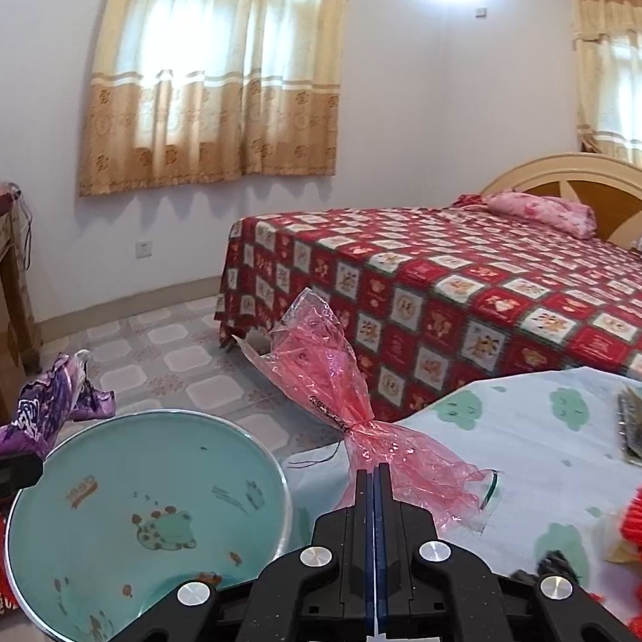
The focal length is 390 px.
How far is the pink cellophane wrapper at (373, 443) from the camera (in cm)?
15.3
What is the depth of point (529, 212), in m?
1.918
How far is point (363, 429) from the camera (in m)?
0.142
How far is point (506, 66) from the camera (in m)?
2.018
